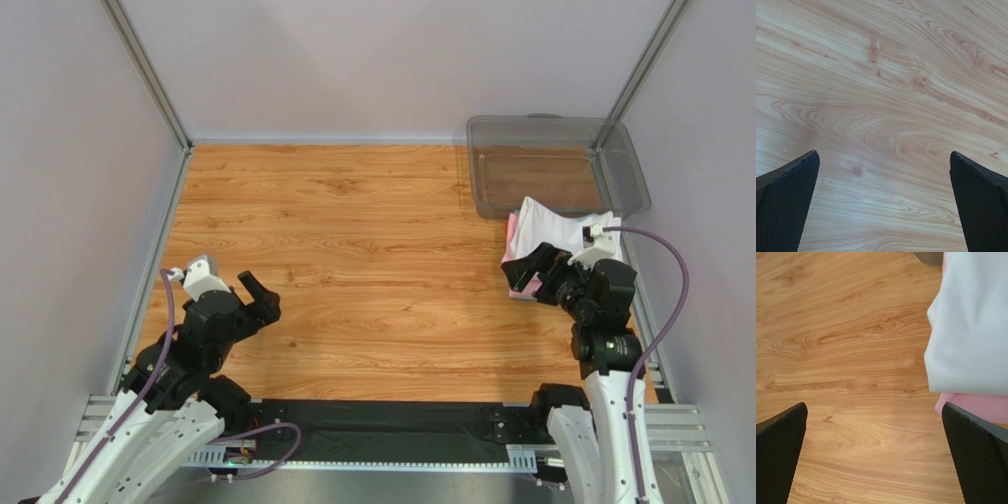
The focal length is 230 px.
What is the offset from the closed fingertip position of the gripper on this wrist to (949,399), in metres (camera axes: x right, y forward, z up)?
(0.072, 0.079, -0.005)

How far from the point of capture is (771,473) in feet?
0.314

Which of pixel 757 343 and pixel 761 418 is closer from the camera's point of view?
pixel 761 418

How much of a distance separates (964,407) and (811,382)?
12.33 inches

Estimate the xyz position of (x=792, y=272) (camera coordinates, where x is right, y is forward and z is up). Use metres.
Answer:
(-0.225, 0.560, 0.266)

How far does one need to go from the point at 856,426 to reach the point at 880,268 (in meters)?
0.292

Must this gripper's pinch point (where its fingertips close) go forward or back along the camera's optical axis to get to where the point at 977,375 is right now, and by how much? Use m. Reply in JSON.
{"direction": "forward", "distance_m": 0.063}

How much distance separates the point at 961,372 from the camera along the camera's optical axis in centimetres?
22.0

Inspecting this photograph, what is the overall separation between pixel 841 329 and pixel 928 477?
0.298 m

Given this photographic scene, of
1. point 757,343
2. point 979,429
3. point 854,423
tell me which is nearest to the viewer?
point 979,429

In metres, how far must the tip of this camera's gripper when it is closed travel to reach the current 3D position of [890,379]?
0.210

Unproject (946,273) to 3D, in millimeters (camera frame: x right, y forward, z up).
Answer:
(65, 229, 107)

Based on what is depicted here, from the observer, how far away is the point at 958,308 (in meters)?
0.226

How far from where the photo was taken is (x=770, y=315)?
56.7 cm

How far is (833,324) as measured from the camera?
44.7cm

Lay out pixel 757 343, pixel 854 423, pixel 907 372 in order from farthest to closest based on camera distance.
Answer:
pixel 757 343, pixel 854 423, pixel 907 372

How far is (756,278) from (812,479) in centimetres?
59.0

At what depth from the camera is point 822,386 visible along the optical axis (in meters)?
0.426

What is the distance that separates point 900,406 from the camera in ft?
1.117

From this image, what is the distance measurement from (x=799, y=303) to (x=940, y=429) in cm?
41.9

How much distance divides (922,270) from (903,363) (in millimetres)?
158

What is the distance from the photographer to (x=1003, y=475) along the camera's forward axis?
7.8 cm

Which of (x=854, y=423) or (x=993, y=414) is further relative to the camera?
(x=854, y=423)

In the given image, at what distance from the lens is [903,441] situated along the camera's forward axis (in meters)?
0.326

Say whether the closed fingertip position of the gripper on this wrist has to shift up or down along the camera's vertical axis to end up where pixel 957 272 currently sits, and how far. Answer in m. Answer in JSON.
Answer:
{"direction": "up", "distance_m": 0.121}

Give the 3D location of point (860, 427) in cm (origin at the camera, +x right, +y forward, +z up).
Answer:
(-3.6, 36.7, -8.1)
